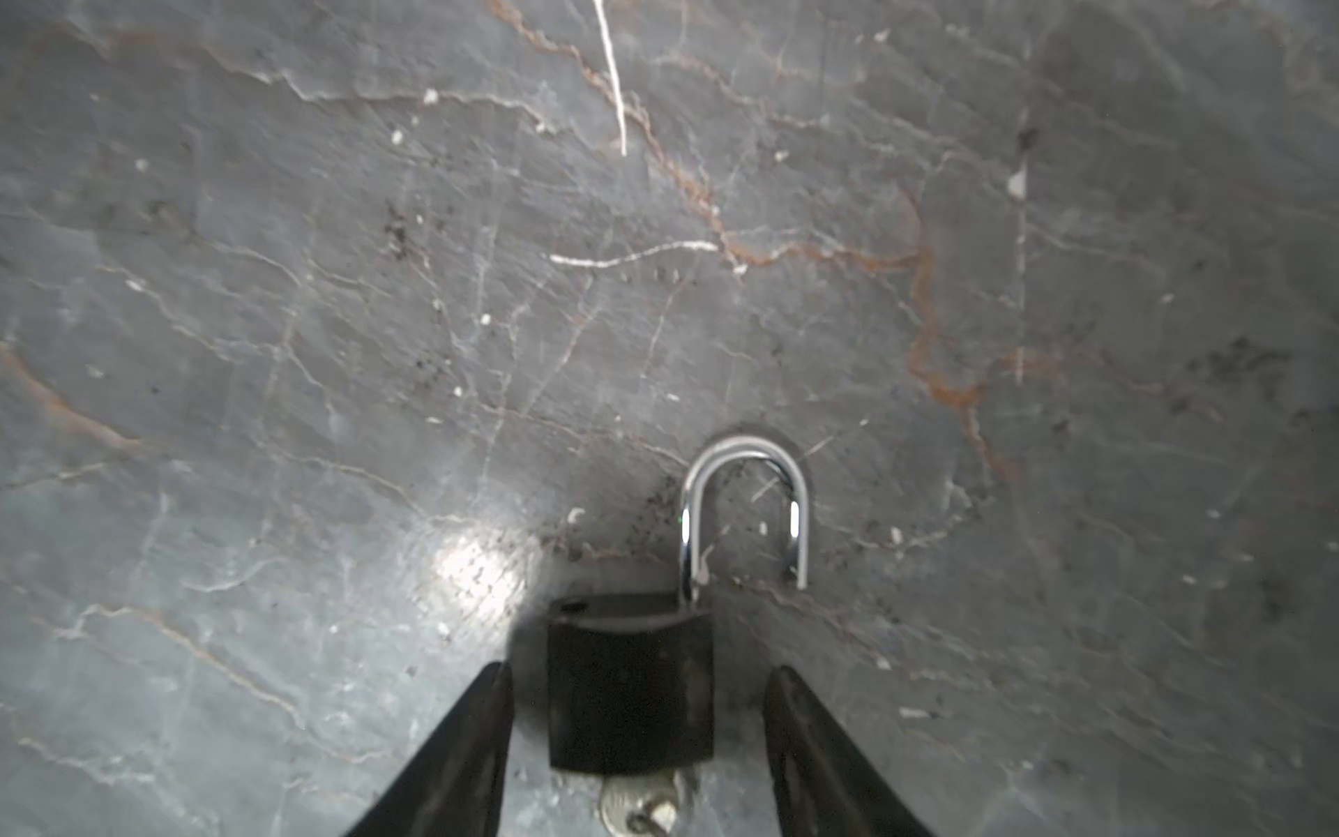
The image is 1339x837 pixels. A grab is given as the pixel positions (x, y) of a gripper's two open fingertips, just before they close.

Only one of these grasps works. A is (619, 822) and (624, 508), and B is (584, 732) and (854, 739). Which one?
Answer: A

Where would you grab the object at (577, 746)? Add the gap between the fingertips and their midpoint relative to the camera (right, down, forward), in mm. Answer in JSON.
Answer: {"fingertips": [[497, 669], [768, 670]], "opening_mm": 55, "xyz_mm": [-2, 47, 95]}

